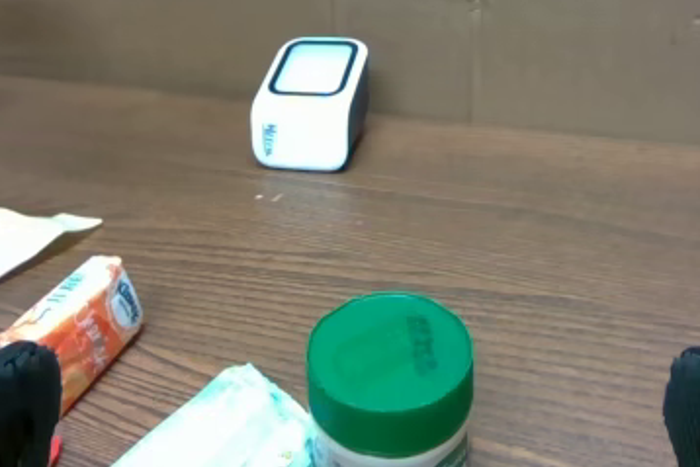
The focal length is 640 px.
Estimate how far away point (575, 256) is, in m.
0.428
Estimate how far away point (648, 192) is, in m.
0.502
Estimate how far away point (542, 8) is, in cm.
57.3
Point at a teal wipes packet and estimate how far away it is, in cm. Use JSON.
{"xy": [225, 450], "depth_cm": 26.7}
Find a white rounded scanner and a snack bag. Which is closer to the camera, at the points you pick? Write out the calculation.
White rounded scanner: pixel (307, 114), depth: about 54.4 cm
Snack bag: pixel (83, 321), depth: about 33.3 cm
Comparison: 33.3 < 54.4
Answer: snack bag
